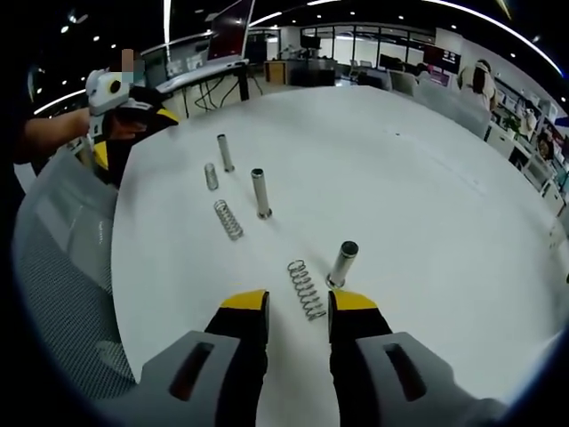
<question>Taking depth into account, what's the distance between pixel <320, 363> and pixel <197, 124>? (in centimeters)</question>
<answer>57.2</answer>
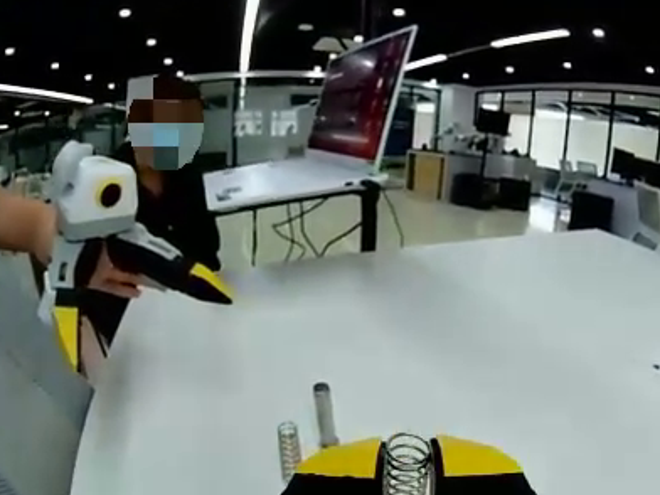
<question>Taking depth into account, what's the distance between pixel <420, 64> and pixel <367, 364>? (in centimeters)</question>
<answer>616.0</answer>
